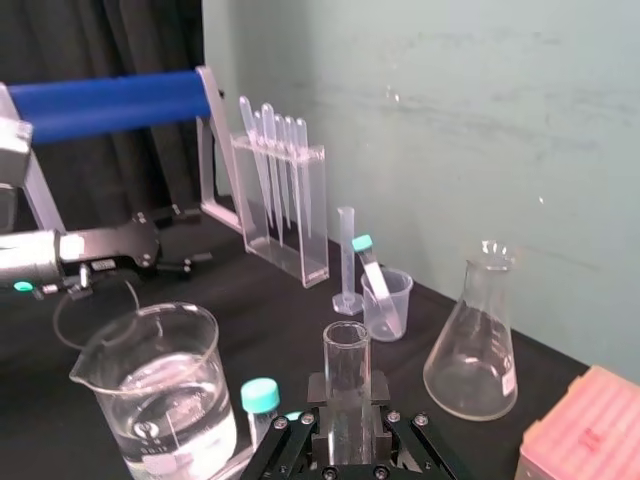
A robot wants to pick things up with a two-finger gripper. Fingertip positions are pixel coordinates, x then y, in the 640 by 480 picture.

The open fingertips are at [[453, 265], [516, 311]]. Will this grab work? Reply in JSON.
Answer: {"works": true}

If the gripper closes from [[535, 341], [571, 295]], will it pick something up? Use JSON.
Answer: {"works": false, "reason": "misses"}

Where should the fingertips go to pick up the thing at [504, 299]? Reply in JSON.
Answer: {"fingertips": [[446, 286], [523, 301]]}

